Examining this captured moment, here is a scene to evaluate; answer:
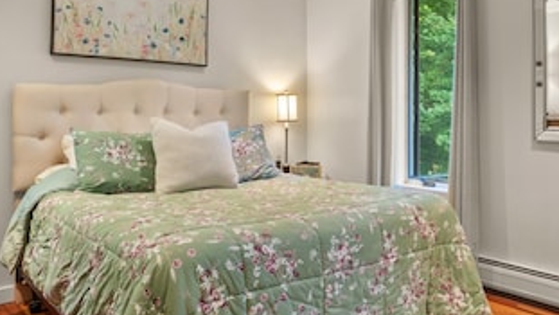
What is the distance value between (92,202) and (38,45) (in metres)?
1.47

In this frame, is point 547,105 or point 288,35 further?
point 288,35

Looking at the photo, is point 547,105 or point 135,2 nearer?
point 547,105

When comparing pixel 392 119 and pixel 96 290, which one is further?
pixel 392 119

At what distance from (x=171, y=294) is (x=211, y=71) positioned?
2749mm

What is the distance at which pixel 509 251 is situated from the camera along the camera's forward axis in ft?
11.0

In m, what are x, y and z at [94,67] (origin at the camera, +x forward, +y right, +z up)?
(3.84, -1.22, 0.62)

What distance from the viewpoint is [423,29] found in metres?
4.03

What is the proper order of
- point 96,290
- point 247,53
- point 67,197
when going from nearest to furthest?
point 96,290 < point 67,197 < point 247,53

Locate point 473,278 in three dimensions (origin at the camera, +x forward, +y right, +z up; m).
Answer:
(2.62, 0.97, -0.60)

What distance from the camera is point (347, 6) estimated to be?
4397mm

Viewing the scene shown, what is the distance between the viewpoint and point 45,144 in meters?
3.58

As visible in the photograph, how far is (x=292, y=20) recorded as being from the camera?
4.74 metres

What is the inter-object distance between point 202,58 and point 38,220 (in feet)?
5.78

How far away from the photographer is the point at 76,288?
229 cm

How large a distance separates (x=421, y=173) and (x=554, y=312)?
1442 millimetres

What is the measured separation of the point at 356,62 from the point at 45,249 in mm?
2621

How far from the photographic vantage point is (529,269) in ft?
10.6

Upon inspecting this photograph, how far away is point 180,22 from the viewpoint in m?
4.09

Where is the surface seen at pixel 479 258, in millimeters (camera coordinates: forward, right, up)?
(3493, 1326, -666)

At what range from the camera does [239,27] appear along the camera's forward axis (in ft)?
14.6

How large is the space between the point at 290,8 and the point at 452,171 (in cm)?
216

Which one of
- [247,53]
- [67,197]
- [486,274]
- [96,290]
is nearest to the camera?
[96,290]
